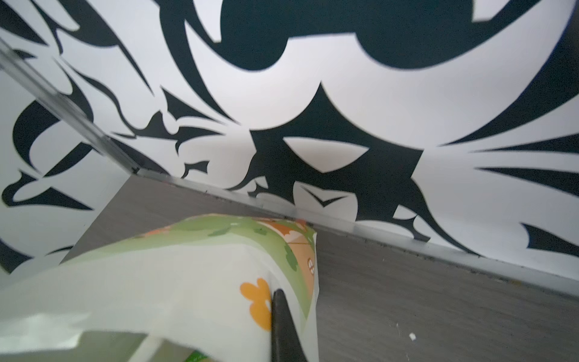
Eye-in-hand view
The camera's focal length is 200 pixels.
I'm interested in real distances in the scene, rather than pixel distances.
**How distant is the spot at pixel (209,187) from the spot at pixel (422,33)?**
18.9 inches

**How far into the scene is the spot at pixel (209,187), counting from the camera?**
20.5 inches

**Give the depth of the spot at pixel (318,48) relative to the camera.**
7.5 inches

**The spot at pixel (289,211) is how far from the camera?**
17.1 inches

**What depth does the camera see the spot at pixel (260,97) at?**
10.3 inches

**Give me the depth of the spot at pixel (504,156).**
7.9 inches

